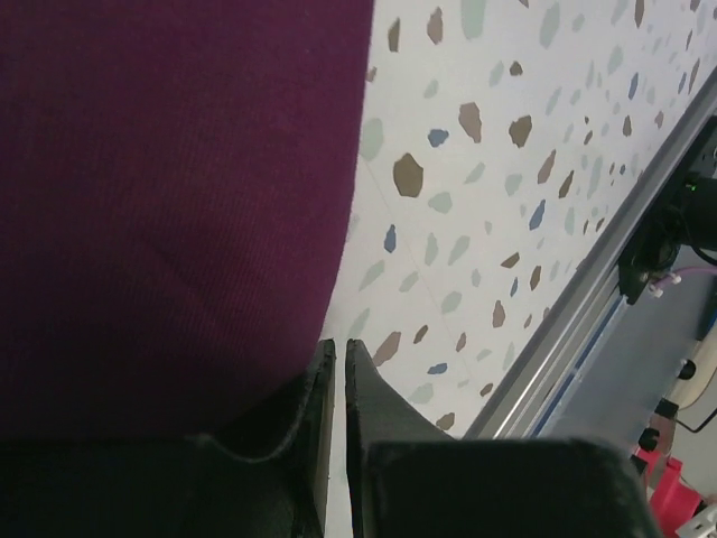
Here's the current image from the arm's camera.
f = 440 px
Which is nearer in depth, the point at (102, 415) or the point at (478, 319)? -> point at (102, 415)
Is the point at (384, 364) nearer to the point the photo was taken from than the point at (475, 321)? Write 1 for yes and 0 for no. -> 1
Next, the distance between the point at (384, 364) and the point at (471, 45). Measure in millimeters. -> 134
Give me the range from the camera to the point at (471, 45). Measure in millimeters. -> 166
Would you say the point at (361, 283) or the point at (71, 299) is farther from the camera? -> point at (361, 283)
